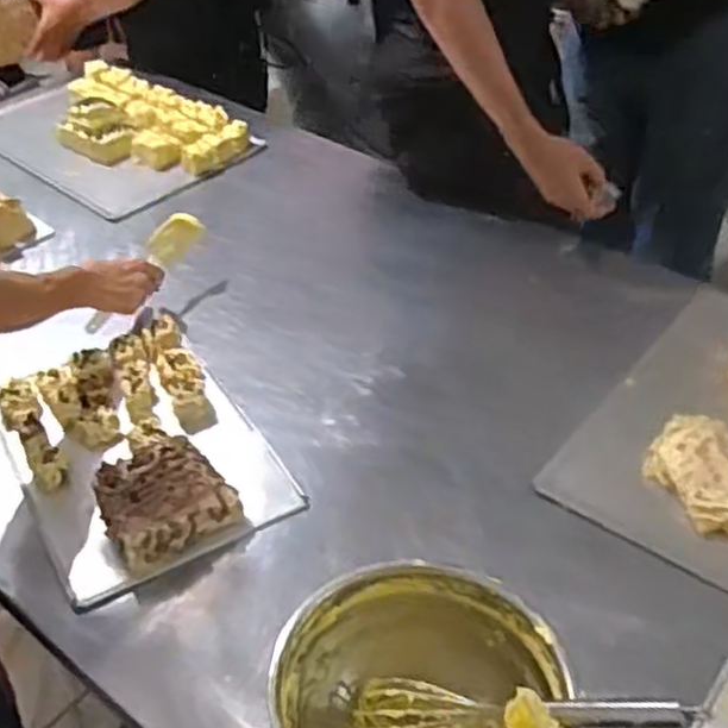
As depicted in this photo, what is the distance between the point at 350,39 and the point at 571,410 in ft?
3.956

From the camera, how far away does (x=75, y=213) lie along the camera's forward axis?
1296 millimetres

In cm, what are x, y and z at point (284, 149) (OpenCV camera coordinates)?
(-14.0, -36.7, 147.5)

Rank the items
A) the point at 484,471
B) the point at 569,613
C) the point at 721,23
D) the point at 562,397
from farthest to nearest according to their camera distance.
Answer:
the point at 721,23
the point at 562,397
the point at 484,471
the point at 569,613

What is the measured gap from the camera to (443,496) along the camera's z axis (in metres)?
0.867

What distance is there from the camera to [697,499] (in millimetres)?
844

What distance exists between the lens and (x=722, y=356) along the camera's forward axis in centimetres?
105.4

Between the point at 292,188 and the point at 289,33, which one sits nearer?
the point at 292,188

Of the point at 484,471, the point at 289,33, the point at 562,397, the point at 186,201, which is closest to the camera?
the point at 484,471

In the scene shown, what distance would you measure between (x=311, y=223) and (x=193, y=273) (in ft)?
0.766

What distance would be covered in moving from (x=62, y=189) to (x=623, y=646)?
1066 millimetres

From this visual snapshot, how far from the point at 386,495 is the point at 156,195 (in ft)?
2.319

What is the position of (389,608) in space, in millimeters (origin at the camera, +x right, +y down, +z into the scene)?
(20, 201, 675)

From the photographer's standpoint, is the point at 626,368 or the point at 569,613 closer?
the point at 569,613

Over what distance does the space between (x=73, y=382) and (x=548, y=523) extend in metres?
0.558

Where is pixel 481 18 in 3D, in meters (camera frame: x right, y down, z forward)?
(0.146, -0.433, 1.103)

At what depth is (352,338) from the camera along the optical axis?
110.9 centimetres

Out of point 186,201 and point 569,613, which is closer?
point 569,613

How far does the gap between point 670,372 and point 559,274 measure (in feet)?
0.815

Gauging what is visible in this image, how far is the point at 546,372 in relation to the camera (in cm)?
103.3

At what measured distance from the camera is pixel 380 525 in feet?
2.768

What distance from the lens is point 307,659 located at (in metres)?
0.653

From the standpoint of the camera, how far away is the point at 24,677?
146.8 centimetres
